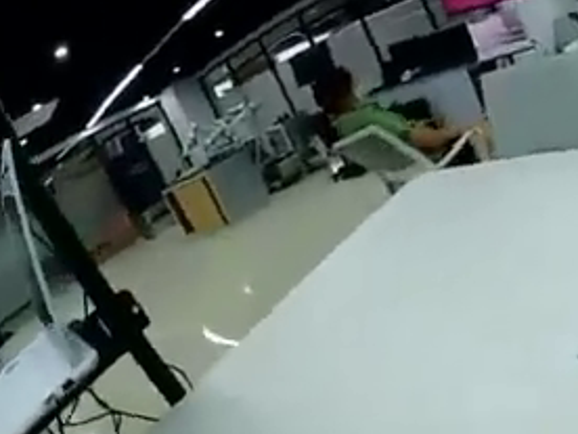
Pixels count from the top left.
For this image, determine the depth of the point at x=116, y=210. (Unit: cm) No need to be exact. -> 527
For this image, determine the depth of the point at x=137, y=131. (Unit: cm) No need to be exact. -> 530
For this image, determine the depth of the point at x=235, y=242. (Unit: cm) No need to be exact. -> 415
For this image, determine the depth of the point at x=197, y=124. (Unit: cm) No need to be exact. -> 540
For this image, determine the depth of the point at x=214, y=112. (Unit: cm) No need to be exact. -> 570
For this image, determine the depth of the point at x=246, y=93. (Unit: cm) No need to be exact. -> 589
